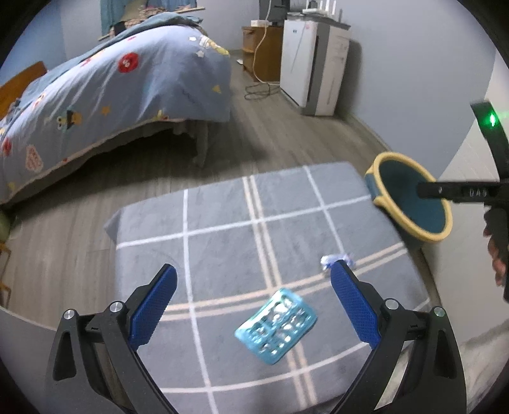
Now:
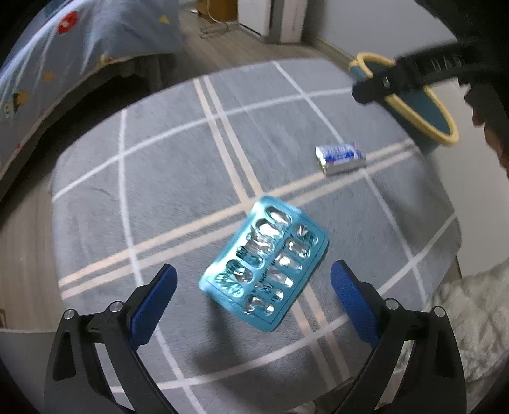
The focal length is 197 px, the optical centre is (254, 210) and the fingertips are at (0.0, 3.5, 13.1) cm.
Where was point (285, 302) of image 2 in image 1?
[283, 349]
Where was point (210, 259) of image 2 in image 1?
[243, 320]
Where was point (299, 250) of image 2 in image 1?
[297, 321]
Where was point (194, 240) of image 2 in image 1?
[235, 306]
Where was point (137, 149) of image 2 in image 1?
[198, 233]
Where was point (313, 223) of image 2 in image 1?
[308, 307]
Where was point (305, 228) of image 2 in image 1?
[303, 310]
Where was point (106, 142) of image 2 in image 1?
[171, 217]
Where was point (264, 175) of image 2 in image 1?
[284, 273]
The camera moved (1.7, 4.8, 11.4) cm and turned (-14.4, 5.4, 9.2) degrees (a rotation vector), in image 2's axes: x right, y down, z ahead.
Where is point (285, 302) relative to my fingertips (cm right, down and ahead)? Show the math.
Same point in image 1: (283, 349)
Lens distortion: too large to triangulate
Depth by eye ≈ 14.1 cm
Right of the camera ≈ 2.4 cm
Down from the camera ≈ 7.1 cm
Offset = (right, down, depth) − fingertips = (2.4, 7.1, 14.1) − (0.0, 3.5, 13.1) = (2.4, 3.6, 1.0) cm
Between the fingers? no
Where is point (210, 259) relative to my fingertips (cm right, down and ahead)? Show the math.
Same point in image 1: (243, 320)
Lens distortion: too large to triangulate
Depth by eye ≈ 15.8 cm
Right of the camera ≈ -3.6 cm
Down from the camera ≈ 4.1 cm
Offset = (right, down, depth) − fingertips = (-3.6, 4.1, 15.8) − (0.0, 3.5, 13.1) = (-3.6, 0.6, 2.7) cm
Between the fingers? no
